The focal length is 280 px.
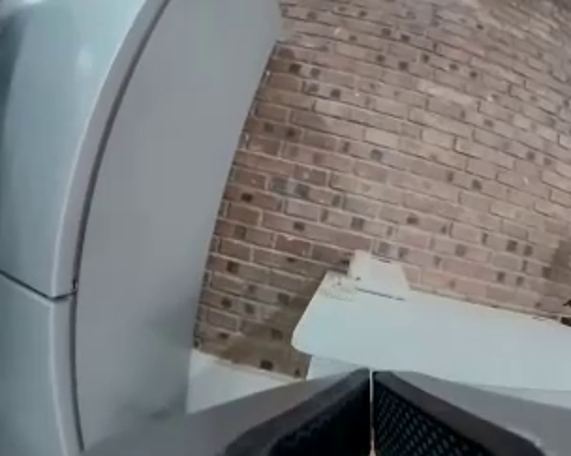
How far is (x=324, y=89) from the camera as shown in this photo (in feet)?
2.940

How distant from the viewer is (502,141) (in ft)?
2.548

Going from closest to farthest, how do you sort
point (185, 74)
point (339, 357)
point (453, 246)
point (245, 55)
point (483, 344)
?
point (339, 357) < point (483, 344) < point (185, 74) < point (245, 55) < point (453, 246)

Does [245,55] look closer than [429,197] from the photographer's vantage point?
Yes

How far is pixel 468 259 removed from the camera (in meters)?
0.796

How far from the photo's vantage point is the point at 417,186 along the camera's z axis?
83.3 centimetres

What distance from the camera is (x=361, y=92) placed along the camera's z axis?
2.864 feet

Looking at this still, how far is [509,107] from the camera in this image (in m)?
0.770

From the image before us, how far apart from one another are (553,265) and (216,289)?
1201 millimetres

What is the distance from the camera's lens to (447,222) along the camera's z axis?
2.664 feet

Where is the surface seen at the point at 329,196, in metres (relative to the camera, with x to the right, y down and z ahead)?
(0.136, -0.101, 0.886)

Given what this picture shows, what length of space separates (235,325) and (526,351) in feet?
2.719

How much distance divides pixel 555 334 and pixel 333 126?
898 millimetres

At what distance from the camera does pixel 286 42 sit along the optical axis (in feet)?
3.036

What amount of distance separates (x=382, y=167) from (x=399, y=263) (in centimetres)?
31.5

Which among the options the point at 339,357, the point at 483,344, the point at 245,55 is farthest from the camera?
the point at 245,55

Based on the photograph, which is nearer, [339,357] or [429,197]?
[339,357]

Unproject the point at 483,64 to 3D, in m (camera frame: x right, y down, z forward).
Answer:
(0.685, -0.622, 0.791)

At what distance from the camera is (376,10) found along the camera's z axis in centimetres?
86.9

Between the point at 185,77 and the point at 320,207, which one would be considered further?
the point at 320,207

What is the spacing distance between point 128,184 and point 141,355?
1.261 feet

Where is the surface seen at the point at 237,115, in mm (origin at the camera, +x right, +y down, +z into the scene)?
(-146, -322, 814)

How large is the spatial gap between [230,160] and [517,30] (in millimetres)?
1218
